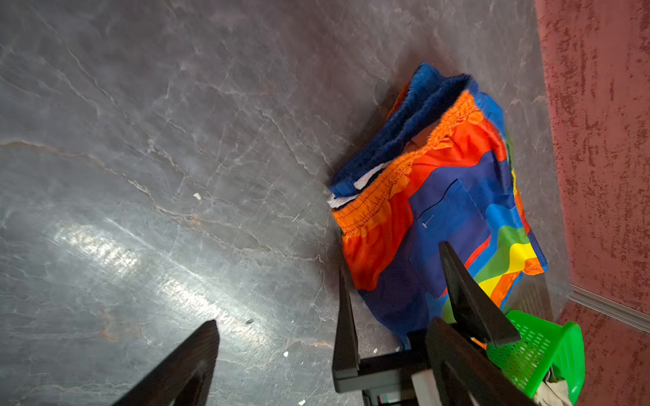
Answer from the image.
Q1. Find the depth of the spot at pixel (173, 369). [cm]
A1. 6.9 centimetres

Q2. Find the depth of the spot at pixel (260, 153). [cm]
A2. 19.8 centimetres

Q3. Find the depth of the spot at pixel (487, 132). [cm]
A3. 21.9 centimetres

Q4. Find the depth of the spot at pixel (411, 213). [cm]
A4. 26.8 centimetres

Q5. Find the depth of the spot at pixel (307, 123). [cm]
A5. 21.2 centimetres

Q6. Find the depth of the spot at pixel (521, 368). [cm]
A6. 42.5 centimetres

